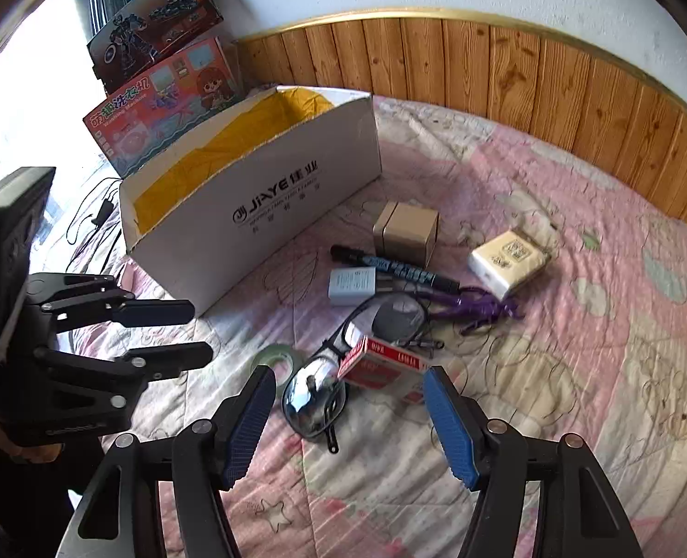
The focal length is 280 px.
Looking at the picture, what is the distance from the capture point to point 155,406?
0.231m

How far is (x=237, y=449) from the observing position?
70 mm

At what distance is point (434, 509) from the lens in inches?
5.73

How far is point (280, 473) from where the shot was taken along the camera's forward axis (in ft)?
0.596

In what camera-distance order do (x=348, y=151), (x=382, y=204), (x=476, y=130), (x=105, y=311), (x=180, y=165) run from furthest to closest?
(x=476, y=130) → (x=180, y=165) → (x=382, y=204) → (x=348, y=151) → (x=105, y=311)

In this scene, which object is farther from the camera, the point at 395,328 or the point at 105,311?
the point at 395,328

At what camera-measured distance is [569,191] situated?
30.5cm

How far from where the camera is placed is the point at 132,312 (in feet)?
0.488

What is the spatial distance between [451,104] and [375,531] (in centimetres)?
67.0

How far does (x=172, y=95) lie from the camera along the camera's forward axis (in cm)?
62.3

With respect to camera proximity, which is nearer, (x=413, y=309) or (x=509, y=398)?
(x=509, y=398)

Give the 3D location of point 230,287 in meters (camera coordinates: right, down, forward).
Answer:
(-0.127, 0.009, 0.304)

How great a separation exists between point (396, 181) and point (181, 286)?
0.960ft

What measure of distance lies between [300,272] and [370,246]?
79mm

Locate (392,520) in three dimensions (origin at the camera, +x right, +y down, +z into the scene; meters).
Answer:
(0.034, 0.171, 0.147)

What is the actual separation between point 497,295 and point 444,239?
0.087 meters

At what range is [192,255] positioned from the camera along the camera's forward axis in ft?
0.803
